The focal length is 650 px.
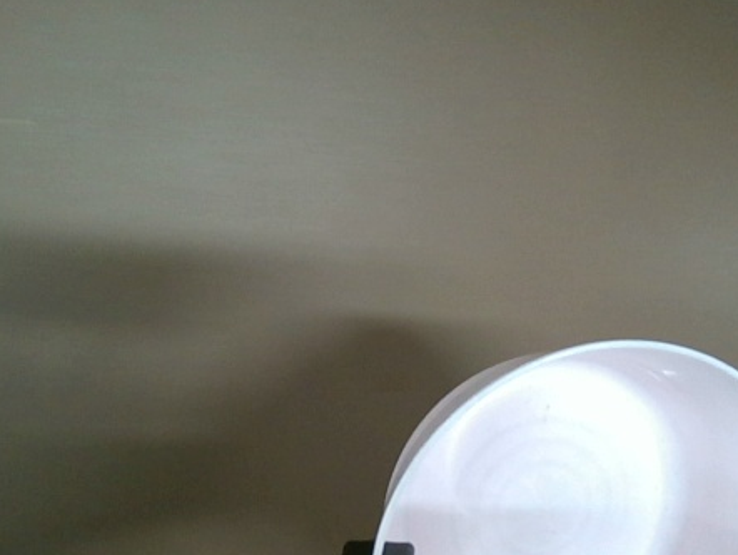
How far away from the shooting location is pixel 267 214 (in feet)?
0.862

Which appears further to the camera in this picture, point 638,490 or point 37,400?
point 37,400

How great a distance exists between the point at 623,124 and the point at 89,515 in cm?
28.7

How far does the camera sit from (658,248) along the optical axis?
0.313 metres

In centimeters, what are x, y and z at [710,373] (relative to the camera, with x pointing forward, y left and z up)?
(16.1, -8.9, -2.5)

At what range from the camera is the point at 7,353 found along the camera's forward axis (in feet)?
0.799

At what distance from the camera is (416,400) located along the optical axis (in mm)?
289

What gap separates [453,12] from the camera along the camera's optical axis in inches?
10.74

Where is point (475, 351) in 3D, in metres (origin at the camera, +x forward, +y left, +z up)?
(0.293, -0.049, -0.034)

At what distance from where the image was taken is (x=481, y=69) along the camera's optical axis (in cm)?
27.9

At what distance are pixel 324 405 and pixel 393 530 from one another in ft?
0.321

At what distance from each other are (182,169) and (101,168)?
0.028 metres

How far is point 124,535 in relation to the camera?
262 mm

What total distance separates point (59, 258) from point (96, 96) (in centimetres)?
5.9

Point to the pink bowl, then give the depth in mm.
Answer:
(611, 529), 199 mm

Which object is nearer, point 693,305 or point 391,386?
point 391,386

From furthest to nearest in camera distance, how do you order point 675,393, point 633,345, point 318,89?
point 318,89, point 675,393, point 633,345

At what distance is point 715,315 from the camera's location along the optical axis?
1.077 feet
